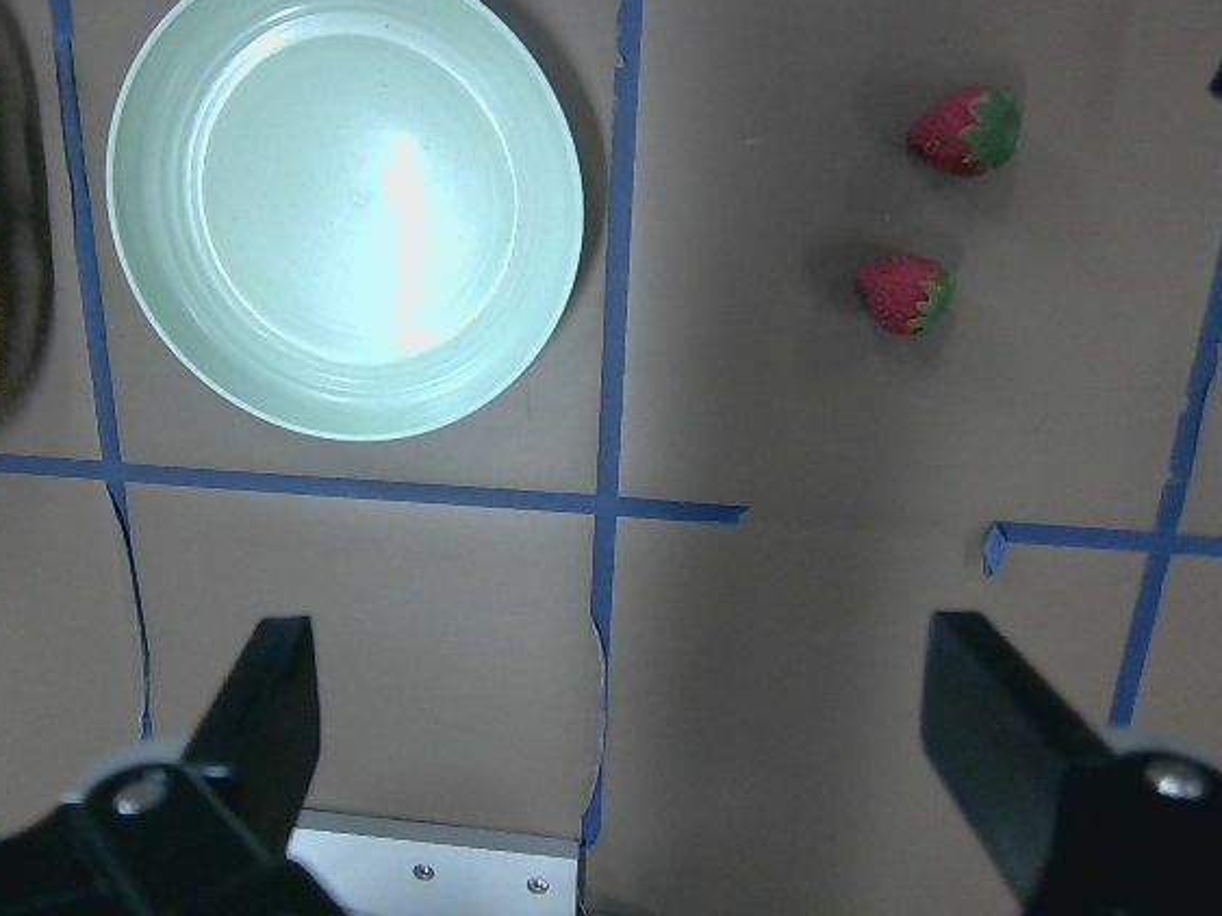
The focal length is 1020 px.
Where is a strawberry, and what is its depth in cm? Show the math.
Pixel: (969, 133)
Edge pixels: (940, 102), (1001, 163)
Size in pixels = √((1001 − 940)² + (163 − 102)²) = 86 px
True size ≈ 3.1 cm
Distance = focal length × true size / size in pixels = 1020 × 3.1 / 86 = 36.8 cm
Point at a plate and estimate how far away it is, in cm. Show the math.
Pixel: (346, 211)
Edge pixels: (109, 194), (580, 194)
Size in pixels = 580 − 109 = 471 px
True size ≈ 19.5 cm
Distance = focal length × true size / size in pixels = 1020 × 19.5 / 471 = 42.2 cm
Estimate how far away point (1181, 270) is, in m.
0.396
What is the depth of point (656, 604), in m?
0.472
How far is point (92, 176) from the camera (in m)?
0.440
